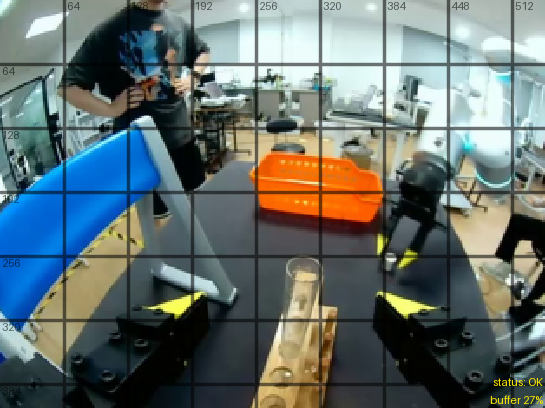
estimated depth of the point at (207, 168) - 252 cm
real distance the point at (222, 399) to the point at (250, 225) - 34 cm
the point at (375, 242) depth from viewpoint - 43 cm
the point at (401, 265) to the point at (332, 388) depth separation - 13 cm
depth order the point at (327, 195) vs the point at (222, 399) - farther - the point at (327, 195)
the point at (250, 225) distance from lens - 49 cm
